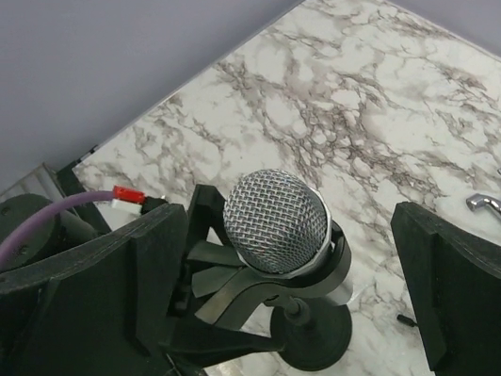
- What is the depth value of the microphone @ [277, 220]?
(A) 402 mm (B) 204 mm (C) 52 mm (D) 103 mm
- B
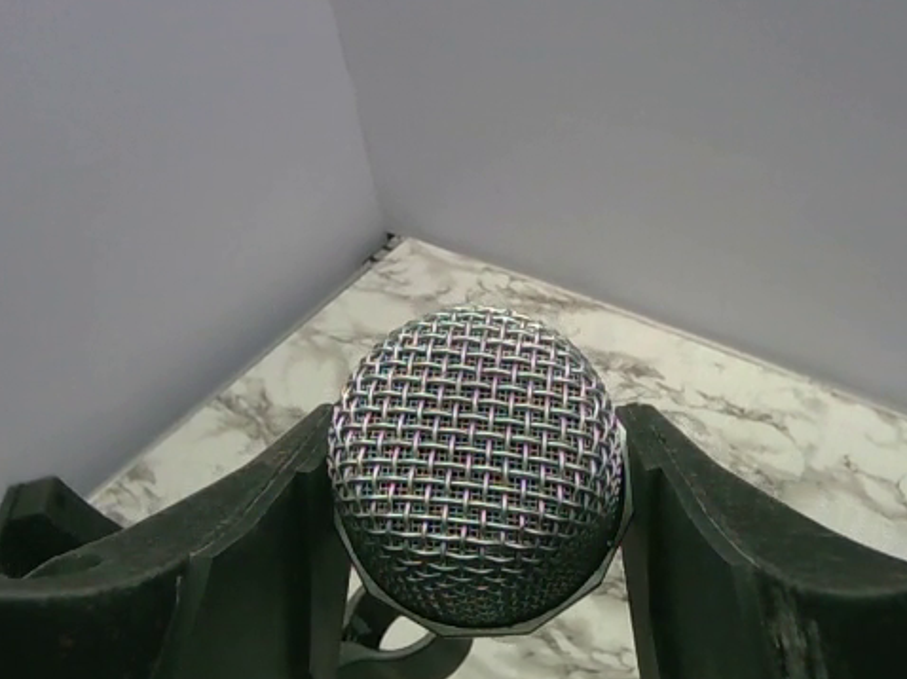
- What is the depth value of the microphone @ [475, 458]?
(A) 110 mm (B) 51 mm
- A
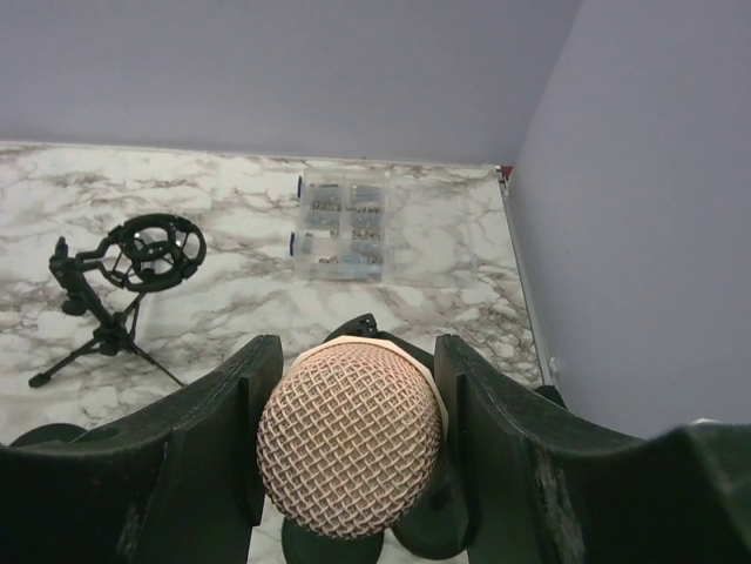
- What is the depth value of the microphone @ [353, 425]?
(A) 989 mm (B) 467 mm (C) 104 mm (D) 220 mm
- C
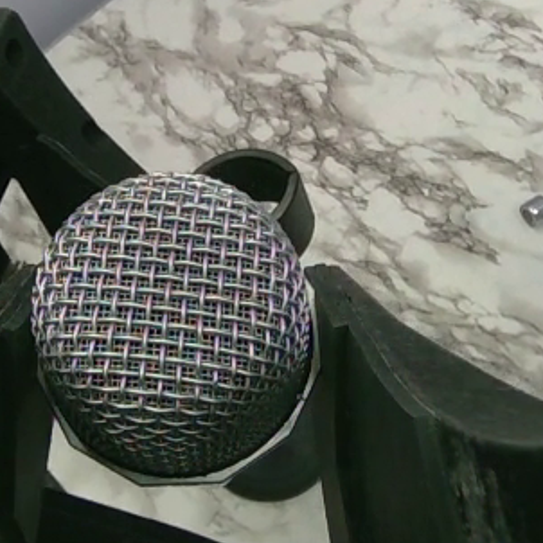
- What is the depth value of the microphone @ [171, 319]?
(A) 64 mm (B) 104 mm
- B
